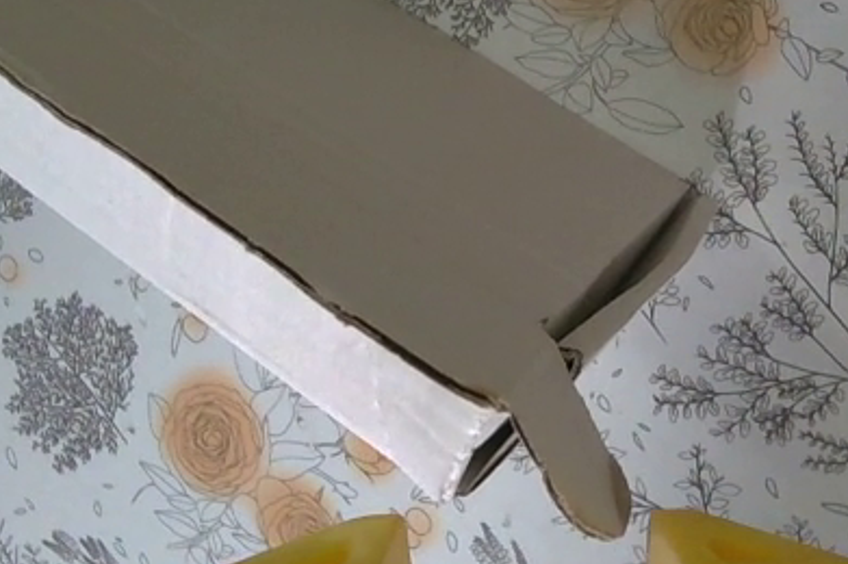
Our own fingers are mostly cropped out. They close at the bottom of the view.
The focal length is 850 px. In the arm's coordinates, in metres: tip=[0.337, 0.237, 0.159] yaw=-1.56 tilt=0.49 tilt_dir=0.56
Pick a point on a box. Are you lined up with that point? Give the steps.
Box: at (204, 129)
Going straight down, the gripper lands at: (663, 343)
Error right in the image ≈ -0.057 m
Error up in the image ≈ 0.051 m
Image right, in the arm's axes = (cos(yaw), sin(yaw)) = (cos(-1.56), sin(-1.56)) = (0.011, -1.000)
Image up, in the arm's axes = (-sin(yaw), cos(yaw)) = (1.000, 0.011)
Move = error right · image right + error up · image up = -0.057 · (0.011, -1.000) + 0.051 · (1.000, 0.011) = (0.050, 0.058) m
New position = tip + move = (0.337, 0.237) + (0.050, 0.058) = (0.387, 0.295) m
Distance to move = √(0.050² + 0.058²) = 0.077 m
Lined up (within 0.02 m)? 0.077 ≥ 0.02, so no
